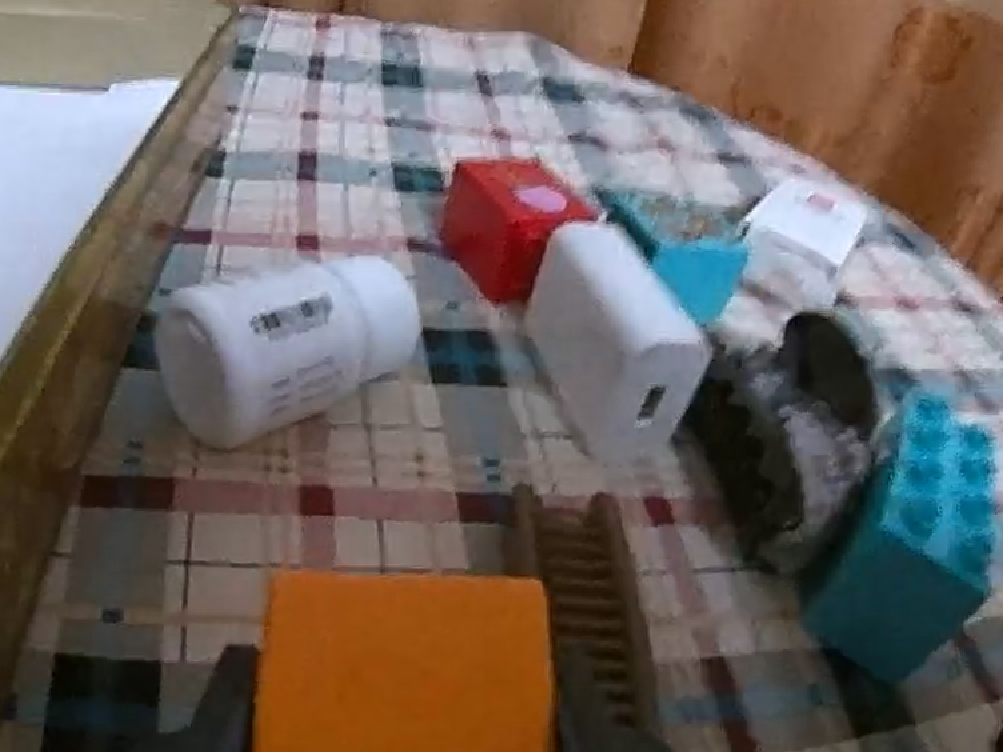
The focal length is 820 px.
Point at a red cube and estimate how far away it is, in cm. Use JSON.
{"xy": [508, 226], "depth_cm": 22.5}
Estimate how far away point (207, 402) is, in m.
0.169
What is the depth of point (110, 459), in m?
0.176
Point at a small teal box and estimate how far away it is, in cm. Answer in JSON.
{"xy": [680, 254], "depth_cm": 23.0}
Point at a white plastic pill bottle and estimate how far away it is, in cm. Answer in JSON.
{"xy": [280, 354], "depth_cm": 16.4}
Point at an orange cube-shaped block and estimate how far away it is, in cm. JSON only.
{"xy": [403, 720], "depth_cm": 10.1}
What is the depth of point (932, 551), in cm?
14.5
